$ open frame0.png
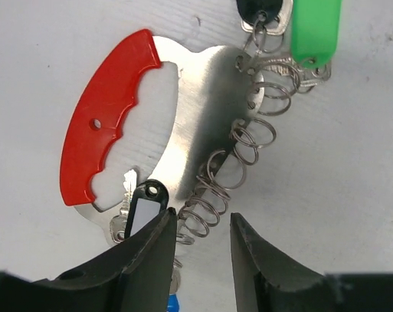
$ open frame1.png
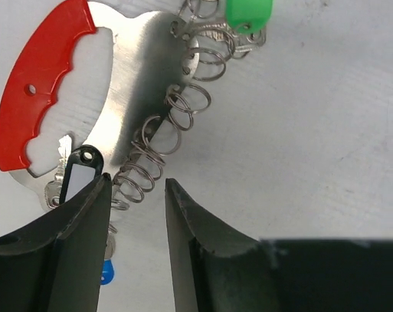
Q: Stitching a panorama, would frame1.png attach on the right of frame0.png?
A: yes
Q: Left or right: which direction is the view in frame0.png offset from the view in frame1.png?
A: left
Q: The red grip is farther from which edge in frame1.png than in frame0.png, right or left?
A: right
